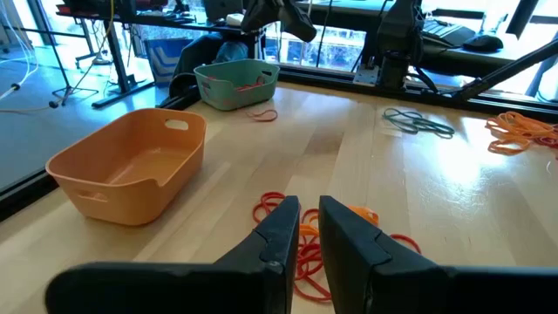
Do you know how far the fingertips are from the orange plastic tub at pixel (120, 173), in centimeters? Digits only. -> 29.9
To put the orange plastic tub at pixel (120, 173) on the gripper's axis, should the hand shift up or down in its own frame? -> down
